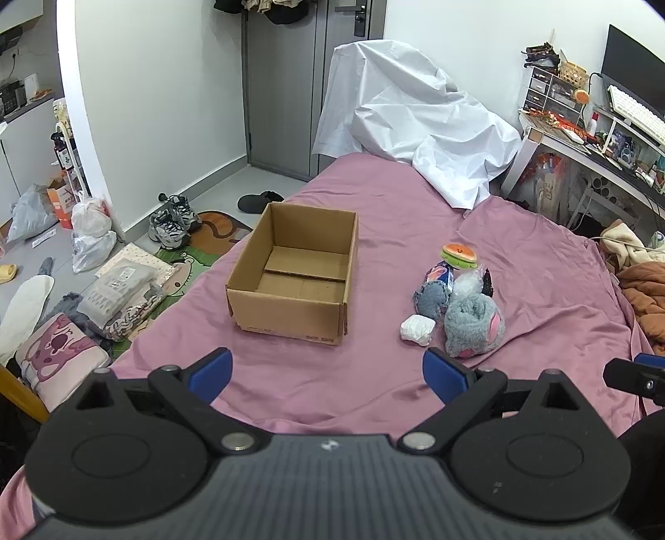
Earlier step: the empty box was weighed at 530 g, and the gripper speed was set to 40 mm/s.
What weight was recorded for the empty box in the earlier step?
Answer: The recorded weight of the empty box was 530 g.
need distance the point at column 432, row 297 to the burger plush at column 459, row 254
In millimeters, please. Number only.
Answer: 84
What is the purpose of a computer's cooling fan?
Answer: A cooling fan moves air through the computer to carry heat away from its components.
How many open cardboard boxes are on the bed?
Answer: There is one open cardboard box on the bed.
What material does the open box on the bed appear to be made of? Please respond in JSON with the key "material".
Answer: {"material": "cardboard"}
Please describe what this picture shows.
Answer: The picture shows a cluttered room viewed from above a robot's black arms, with an open box and a small group of soft items resting on a bed covered in a pinkish-purple sheet.
